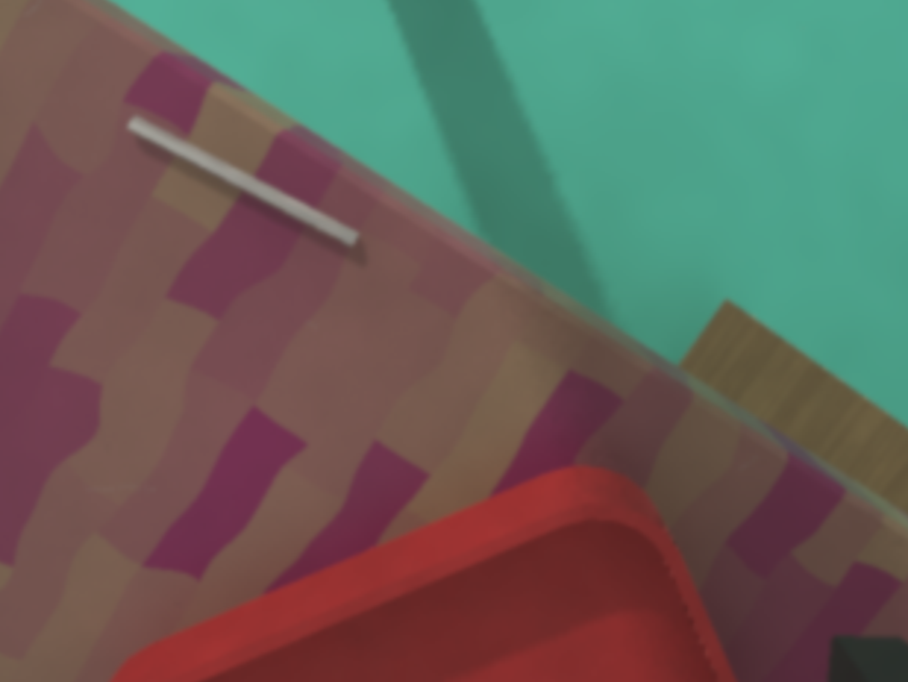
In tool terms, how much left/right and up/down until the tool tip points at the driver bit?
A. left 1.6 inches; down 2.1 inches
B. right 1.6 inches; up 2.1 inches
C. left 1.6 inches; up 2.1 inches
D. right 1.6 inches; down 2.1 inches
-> C. left 1.6 inches; up 2.1 inches
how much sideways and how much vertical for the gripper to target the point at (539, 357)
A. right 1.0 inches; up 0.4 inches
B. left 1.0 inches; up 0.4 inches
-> A. right 1.0 inches; up 0.4 inches
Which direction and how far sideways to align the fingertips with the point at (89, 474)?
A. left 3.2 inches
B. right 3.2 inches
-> A. left 3.2 inches
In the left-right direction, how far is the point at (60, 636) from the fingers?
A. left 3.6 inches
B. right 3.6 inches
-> A. left 3.6 inches
